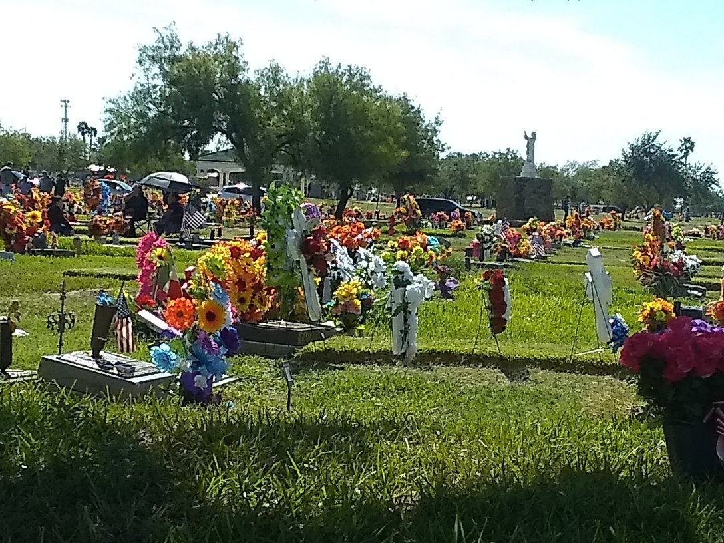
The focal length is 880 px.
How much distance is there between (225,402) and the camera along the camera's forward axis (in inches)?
244

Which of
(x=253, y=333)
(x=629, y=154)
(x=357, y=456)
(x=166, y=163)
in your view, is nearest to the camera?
(x=357, y=456)

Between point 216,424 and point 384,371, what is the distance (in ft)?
12.4

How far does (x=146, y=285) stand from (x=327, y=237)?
2098 mm

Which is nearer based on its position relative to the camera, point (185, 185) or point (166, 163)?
point (185, 185)

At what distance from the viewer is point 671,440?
13.8 ft

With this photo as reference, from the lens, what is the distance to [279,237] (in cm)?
930

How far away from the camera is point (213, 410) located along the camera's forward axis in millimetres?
4988

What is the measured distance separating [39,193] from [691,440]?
73.8 ft

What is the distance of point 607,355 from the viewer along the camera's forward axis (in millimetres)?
8797

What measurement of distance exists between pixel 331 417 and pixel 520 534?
1862mm

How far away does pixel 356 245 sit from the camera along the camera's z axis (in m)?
12.8

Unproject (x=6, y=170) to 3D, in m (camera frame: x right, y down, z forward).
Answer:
(-15.02, -4.29, 37.16)

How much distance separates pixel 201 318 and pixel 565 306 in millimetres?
8408

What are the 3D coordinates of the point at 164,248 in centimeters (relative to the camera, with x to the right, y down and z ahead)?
(-213, -25, 948)

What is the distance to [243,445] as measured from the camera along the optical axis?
410cm

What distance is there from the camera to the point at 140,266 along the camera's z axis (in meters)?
10.0

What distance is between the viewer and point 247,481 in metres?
3.68

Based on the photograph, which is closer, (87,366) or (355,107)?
(87,366)

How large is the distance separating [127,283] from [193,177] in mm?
59296

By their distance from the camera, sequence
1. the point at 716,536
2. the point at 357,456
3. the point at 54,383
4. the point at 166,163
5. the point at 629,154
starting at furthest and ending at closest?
the point at 629,154
the point at 166,163
the point at 54,383
the point at 357,456
the point at 716,536

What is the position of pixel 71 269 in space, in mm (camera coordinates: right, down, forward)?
(-4791, -38, 14508)

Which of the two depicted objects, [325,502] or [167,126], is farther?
[167,126]
